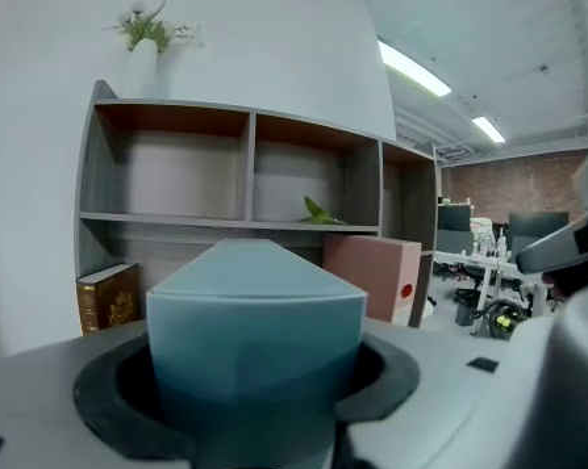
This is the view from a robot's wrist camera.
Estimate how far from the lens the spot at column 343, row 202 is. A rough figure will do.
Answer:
I'd estimate 0.57 m.
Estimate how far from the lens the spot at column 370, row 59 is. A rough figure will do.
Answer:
I'd estimate 0.60 m.
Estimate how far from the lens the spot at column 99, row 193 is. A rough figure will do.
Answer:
I'd estimate 0.26 m.
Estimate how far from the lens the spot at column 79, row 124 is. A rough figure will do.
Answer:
I'd estimate 0.26 m.
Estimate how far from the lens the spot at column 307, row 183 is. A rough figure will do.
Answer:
I'd estimate 0.52 m.
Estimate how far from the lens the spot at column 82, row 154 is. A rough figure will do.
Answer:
I'd estimate 0.20 m.
